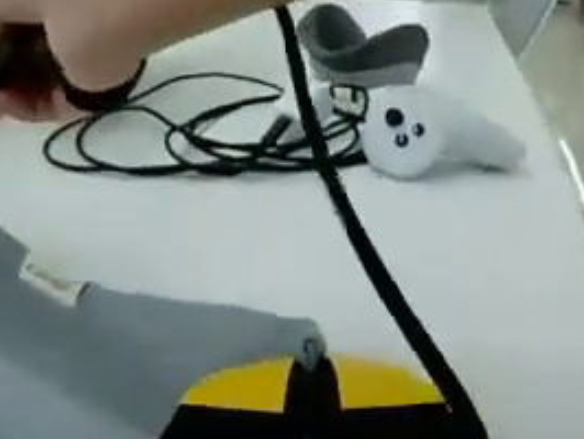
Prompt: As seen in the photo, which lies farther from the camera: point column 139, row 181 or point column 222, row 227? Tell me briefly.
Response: Point column 139, row 181 is farther.

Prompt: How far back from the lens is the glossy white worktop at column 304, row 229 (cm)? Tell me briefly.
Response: It's 30.1 centimetres away.

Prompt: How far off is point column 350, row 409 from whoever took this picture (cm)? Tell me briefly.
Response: Maybe 9.1 centimetres.

